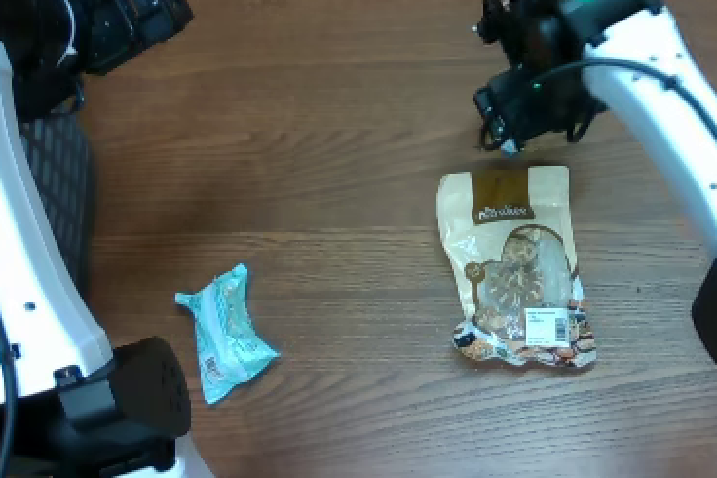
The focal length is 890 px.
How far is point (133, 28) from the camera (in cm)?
58.5
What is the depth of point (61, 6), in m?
0.556
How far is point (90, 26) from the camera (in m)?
0.585
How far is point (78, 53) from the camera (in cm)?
58.1
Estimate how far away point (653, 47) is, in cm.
60.3
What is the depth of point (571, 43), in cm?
63.4
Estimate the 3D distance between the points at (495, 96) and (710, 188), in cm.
27.9
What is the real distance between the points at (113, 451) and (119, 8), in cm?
28.5
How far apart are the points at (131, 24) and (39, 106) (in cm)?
10.5
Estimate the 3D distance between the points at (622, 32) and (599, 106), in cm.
20.4
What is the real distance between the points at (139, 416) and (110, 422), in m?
0.017
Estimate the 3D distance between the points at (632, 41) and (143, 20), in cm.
33.3
